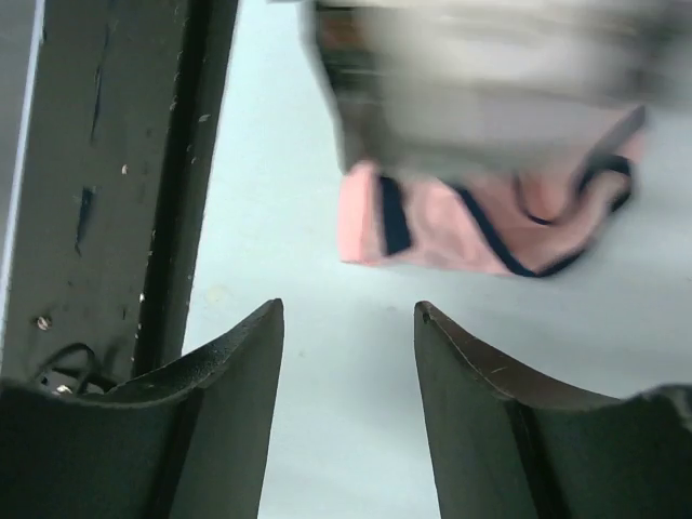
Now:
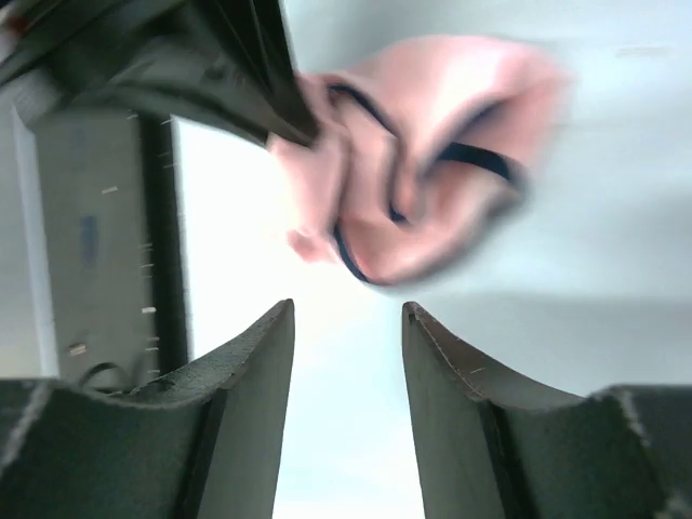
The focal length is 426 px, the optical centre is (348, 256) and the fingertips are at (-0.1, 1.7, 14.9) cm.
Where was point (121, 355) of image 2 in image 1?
[94, 337]
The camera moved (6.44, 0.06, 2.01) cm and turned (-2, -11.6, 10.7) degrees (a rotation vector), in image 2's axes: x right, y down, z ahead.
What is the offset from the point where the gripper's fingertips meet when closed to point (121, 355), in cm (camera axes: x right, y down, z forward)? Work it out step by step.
Match in image 1: (94, 337)
Lens distortion: small
Corrected for the turn = (94, 337) rotated by (2, 11.6, -10.7) degrees = (216, 349)
Parallax in x = 216 − 121 = 95 px
Pixels from centre = 216 − 348 = -132 px
Depth = (focal length × move right − pixels from centre × move ahead) ÷ parallax = (426 × 6.44 − (-132) × 2.01) ÷ 95 = (2743.44 − (-265.32)) ÷ 95 = 3008.76 ÷ 95 = 31.7 cm
Right of the camera ≈ -17.2 cm
Down from the camera ≈ 7.4 cm
Offset = (right, down, depth) − fingertips = (-17.2, 7.4, 31.7) − (-0.1, 1.7, 14.9) = (-17.1, 5.7, 16.8) cm
Between the fingers? no
